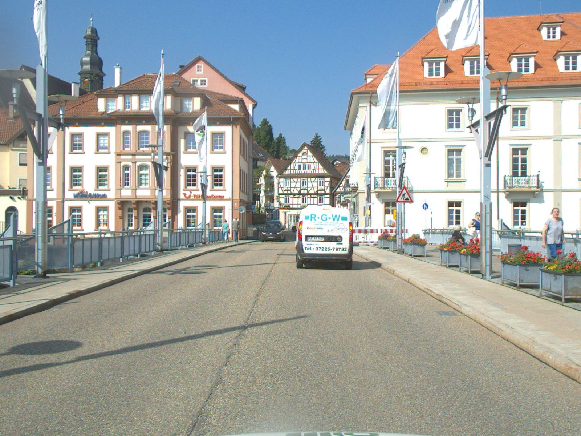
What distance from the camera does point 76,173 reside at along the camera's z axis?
2136 inches

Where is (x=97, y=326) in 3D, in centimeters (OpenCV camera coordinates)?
(-276, 147, 844)

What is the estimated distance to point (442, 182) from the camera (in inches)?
1652

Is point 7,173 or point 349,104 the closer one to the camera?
point 349,104

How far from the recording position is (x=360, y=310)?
992cm

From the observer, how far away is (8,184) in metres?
66.8

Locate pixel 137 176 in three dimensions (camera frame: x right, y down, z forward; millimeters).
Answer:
(-13703, -3555, 52693)

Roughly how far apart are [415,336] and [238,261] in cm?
1440

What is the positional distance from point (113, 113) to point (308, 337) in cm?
4864

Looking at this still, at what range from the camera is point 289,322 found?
869 cm

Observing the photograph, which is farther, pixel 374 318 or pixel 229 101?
pixel 229 101

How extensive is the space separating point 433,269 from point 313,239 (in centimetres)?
363

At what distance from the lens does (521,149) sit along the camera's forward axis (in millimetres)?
41178

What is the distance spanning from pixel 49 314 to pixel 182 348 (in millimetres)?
3724

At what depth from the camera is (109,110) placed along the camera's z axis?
179 feet

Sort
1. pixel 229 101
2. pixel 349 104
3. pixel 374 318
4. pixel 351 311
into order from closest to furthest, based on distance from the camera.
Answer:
pixel 374 318 → pixel 351 311 → pixel 349 104 → pixel 229 101

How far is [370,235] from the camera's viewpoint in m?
36.9

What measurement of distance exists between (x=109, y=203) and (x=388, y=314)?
47816 millimetres

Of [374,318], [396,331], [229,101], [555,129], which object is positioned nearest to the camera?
[396,331]

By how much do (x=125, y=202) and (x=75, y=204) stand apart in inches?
182

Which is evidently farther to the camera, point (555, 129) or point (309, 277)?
point (555, 129)

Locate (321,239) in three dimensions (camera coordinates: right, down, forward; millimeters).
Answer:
(945, 636, 17817)

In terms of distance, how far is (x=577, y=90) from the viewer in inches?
1584
